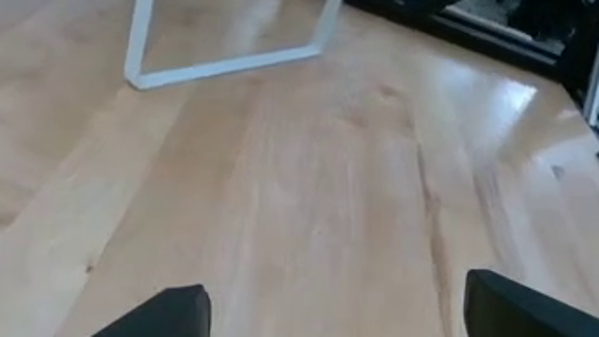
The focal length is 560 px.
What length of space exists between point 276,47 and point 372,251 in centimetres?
27.1

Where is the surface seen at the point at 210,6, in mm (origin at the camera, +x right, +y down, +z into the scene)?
(-91, -166, 580)

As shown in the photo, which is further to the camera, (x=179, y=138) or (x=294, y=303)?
(x=179, y=138)

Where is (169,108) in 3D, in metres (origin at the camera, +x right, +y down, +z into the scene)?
(-0.095, -0.043, 0.407)

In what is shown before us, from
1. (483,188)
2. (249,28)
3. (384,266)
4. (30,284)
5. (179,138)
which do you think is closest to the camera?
(30,284)

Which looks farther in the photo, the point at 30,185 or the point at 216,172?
the point at 216,172

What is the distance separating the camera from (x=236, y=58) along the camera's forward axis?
486 millimetres

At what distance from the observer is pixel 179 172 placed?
35.3 cm

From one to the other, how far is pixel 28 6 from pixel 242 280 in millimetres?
317

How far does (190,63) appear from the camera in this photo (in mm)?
470

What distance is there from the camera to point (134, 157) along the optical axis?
1.145ft

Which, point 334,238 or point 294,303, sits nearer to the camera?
point 294,303

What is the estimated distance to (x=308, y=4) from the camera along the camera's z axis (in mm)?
682

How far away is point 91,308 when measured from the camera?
25.4cm

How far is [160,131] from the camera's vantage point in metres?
0.380

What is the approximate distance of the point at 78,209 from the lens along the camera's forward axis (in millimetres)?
300

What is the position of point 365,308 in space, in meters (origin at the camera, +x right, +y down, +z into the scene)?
(0.037, 0.078, 0.312)

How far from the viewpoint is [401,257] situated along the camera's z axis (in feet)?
1.176

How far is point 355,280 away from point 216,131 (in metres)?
0.151

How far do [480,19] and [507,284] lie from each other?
29.95 inches

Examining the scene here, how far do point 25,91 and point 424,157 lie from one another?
1.005ft

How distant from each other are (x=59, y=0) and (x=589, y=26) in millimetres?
614

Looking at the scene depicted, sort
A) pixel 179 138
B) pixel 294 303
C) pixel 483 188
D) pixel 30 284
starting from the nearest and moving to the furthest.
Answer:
pixel 30 284, pixel 294 303, pixel 179 138, pixel 483 188
